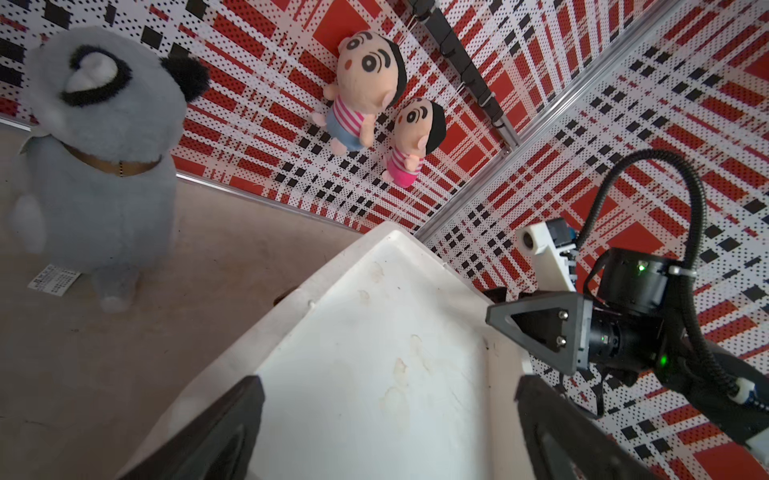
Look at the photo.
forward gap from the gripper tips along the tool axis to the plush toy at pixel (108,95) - 18.7 cm
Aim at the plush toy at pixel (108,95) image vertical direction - up
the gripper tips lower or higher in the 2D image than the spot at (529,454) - higher
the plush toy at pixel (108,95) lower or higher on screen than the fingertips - higher
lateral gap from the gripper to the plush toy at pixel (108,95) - left 23.2 cm
